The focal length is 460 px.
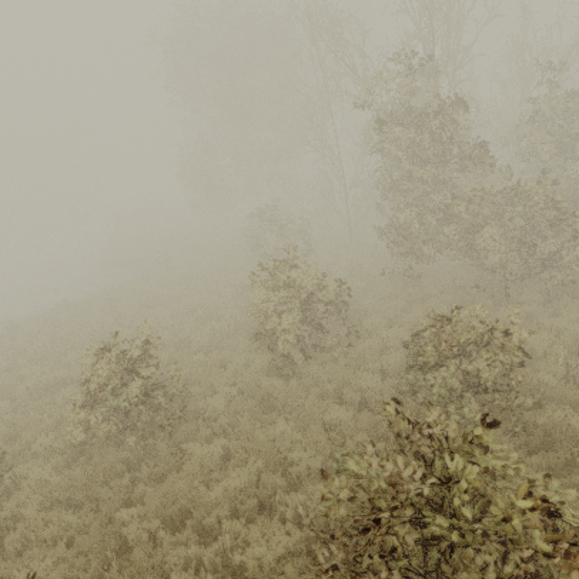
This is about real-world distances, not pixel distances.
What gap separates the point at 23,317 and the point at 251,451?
1678 centimetres

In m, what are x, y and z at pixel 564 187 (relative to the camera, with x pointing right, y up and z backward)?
(8.00, 2.94, -14.12)

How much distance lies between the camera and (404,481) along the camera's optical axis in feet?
13.6

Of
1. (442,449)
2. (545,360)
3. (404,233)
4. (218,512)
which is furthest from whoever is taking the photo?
(404,233)

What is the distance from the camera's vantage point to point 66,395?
10087mm

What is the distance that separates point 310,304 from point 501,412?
15.8ft

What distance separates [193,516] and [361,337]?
6.24 metres

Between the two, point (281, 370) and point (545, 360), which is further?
point (281, 370)

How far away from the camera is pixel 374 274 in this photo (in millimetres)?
16041

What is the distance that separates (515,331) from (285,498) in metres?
4.17

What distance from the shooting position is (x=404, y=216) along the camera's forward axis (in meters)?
12.7

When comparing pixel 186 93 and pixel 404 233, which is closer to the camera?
pixel 404 233

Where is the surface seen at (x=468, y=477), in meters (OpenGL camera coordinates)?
(1.32, -1.40, -3.40)

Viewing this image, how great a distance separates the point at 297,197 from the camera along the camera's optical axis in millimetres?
31509

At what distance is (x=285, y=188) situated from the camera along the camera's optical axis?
31.1 m

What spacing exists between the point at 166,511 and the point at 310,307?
17.8 feet

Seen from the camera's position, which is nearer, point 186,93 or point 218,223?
point 186,93

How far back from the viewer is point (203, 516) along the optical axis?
20.6 feet

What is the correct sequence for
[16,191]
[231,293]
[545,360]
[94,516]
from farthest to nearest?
1. [16,191]
2. [231,293]
3. [545,360]
4. [94,516]

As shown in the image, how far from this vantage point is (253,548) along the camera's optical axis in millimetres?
5218

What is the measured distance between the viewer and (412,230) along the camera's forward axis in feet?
41.5
